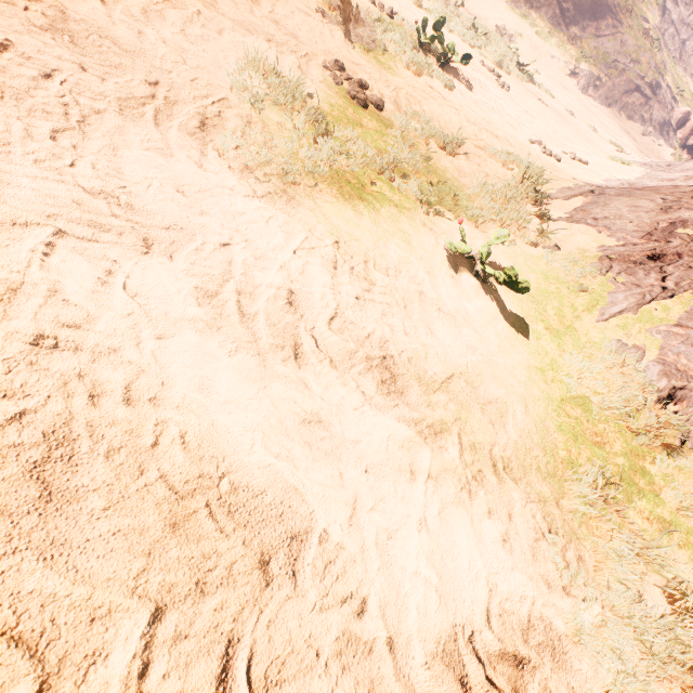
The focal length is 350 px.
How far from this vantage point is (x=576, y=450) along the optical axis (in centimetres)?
216

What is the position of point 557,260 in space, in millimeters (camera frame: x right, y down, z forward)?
(2047, -837, 3367)

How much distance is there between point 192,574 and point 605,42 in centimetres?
3811

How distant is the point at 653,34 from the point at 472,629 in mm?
46777

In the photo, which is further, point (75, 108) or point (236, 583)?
point (75, 108)

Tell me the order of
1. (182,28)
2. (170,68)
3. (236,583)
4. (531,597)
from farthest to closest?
(182,28)
(170,68)
(531,597)
(236,583)

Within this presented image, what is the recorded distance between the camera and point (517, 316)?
2.73 meters

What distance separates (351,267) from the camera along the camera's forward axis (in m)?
2.12

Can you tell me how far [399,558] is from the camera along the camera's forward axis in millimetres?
1312

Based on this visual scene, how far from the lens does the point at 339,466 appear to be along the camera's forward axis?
4.65ft

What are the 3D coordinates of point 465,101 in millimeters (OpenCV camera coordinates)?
(2157, -4463, 6305)

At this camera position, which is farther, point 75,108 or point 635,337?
point 635,337

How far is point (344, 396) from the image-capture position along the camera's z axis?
1.56 metres

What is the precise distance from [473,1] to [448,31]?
14135 mm

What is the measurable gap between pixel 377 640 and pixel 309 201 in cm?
229

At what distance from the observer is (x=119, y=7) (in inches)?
101

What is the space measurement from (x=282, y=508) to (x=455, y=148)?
4588 mm

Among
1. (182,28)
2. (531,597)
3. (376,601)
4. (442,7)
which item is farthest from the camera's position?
(442,7)

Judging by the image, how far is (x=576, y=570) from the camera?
1659 millimetres

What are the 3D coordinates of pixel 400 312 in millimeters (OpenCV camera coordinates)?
(324, -206, 2098)

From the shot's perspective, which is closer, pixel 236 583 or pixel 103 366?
pixel 236 583

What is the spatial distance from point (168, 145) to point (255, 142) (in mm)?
610

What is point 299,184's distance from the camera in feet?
7.79
